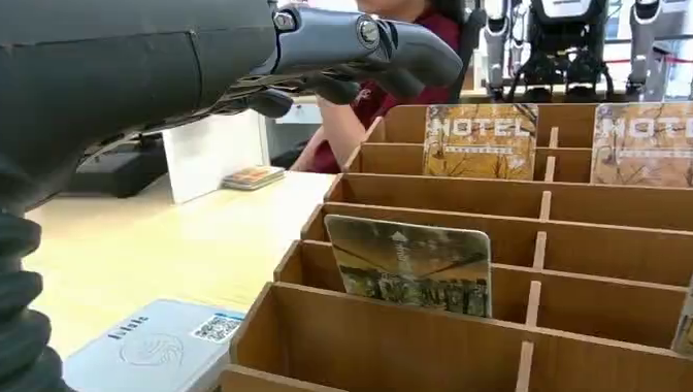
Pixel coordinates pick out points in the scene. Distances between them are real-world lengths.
- What's the spatial distance between the spot at pixel (285,353) and the spot at pixel (606,272)?
- approximately 13.2 cm
- how far away is the spot at pixel (74,371) from the spot at pixel (536,361)
- approximately 21.0 cm
- Using depth, how far is the spot at pixel (549,312) from the spot at pixel (499,388)?
- approximately 3.2 cm
- The spot at pixel (549,312) is how far from the camera?
- approximately 15.5 cm
